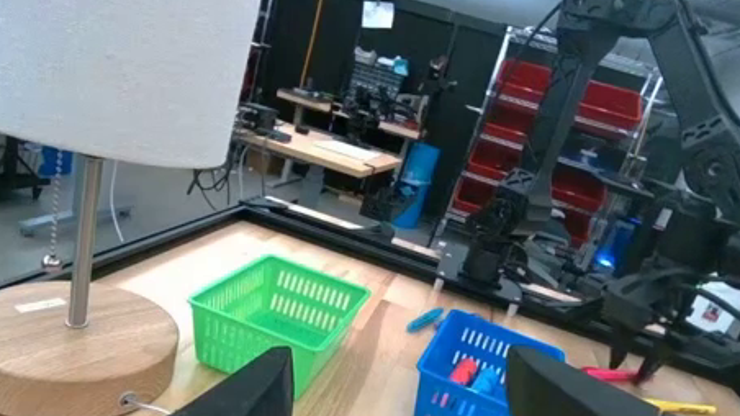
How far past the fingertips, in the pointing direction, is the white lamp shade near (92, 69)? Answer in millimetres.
185 millimetres
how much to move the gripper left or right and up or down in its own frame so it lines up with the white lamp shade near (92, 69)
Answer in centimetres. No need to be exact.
left 14 centimetres, up 7 centimetres
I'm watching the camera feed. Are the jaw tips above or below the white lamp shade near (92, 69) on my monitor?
below
